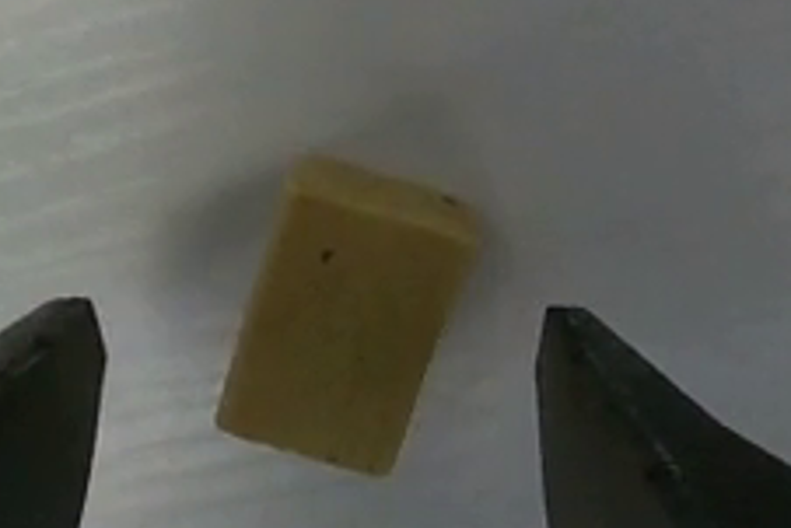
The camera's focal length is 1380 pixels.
For the small beige eraser at [372, 253], the width is 0.8 inches.
The distance from the camera to the small beige eraser at [372, 253] is 6.0 inches.
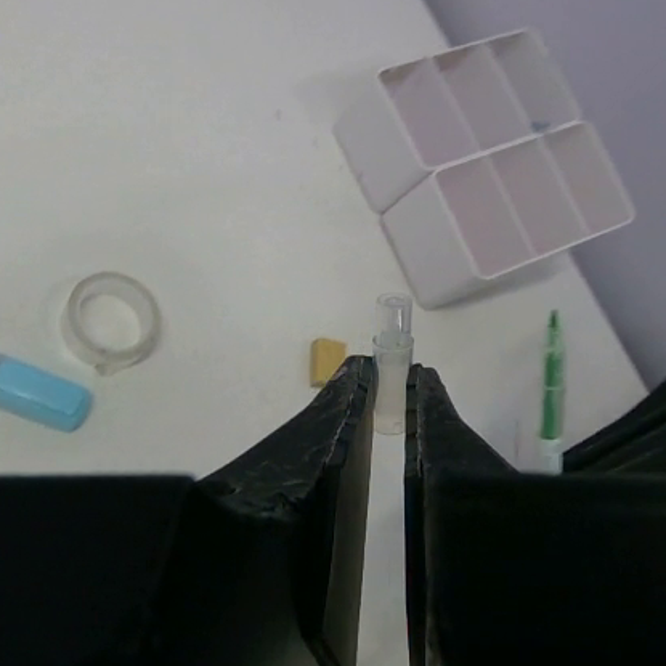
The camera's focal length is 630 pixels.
For the white divided tray at [506, 207], the width is 3.7 inches.
The distance from the camera to the tan eraser at [328, 352] is 17.1 inches.
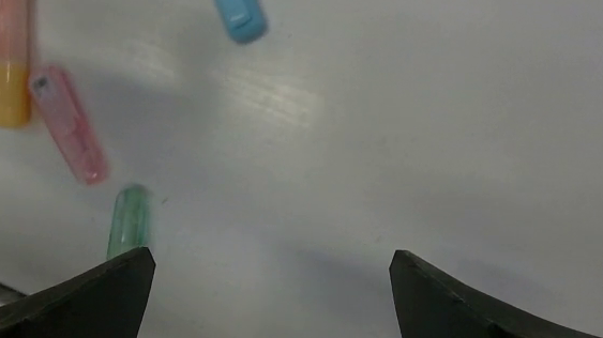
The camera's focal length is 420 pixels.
For the pink marker at [51, 89], the width is 1.0 inches.
The distance from the camera to the orange marker at [11, 107] is 11.2 inches.
